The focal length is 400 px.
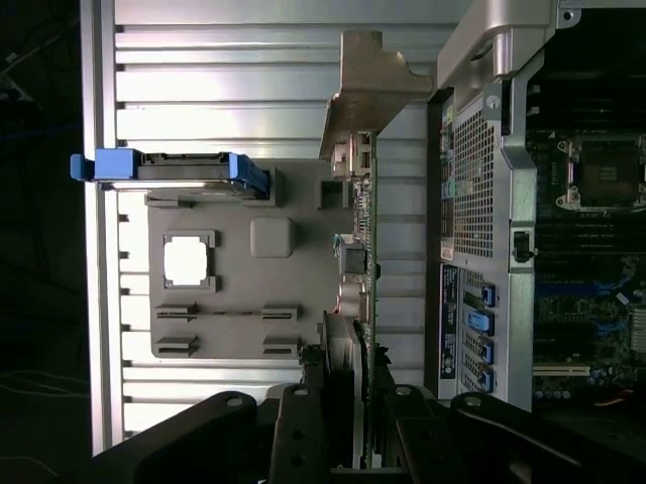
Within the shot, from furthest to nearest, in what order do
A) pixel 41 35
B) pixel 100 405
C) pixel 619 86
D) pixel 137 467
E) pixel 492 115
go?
1. pixel 41 35
2. pixel 100 405
3. pixel 619 86
4. pixel 492 115
5. pixel 137 467

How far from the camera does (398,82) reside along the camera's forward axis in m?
0.11

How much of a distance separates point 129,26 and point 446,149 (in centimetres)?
36.0

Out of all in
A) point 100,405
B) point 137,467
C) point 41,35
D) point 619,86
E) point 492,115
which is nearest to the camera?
point 137,467

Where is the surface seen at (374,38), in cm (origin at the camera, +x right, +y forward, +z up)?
(1.4, 10.6, 5.6)

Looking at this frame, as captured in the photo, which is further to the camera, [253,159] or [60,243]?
[60,243]

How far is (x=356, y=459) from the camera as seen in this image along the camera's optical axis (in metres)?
0.12

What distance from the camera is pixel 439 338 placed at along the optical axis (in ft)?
1.34

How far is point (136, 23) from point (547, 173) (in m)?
0.46

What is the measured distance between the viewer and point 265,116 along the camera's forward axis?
0.42 meters

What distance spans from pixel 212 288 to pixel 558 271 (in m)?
0.35

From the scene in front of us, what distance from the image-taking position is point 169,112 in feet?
1.39

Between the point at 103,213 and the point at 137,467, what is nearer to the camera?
the point at 137,467

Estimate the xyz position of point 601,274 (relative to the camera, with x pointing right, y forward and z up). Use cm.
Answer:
(28.4, 40.0, -2.8)

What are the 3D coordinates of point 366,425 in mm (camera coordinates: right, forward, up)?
(14, 126, -57)

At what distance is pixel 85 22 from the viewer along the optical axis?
422 millimetres

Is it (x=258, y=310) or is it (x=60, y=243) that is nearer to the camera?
(x=258, y=310)

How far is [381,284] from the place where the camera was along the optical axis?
1.396 feet

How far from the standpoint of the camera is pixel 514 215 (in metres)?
0.25

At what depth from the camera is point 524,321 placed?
0.26 metres

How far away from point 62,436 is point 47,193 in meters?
0.83

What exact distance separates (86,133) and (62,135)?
106.5 cm

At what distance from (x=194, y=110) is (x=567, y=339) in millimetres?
458
